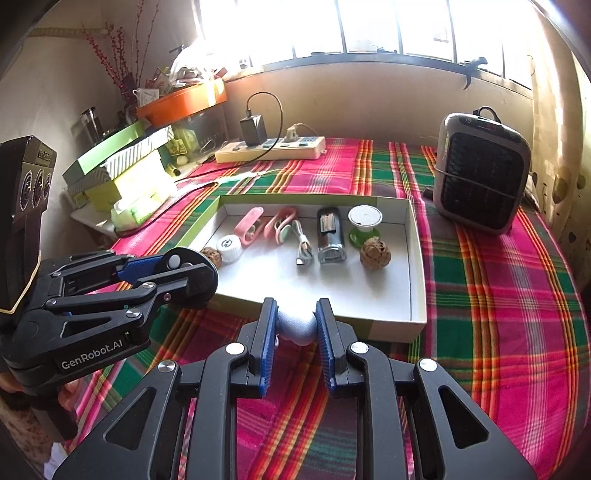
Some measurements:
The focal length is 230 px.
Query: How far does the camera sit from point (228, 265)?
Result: 240 millimetres.
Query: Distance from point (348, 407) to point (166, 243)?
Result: 306 millimetres.
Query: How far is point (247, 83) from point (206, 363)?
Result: 701 millimetres.
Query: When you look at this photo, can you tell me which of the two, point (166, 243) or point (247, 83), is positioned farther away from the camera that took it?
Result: Point (247, 83).
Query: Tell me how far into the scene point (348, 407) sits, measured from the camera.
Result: 125 millimetres.
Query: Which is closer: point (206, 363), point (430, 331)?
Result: Point (206, 363).
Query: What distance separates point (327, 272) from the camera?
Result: 213 millimetres.
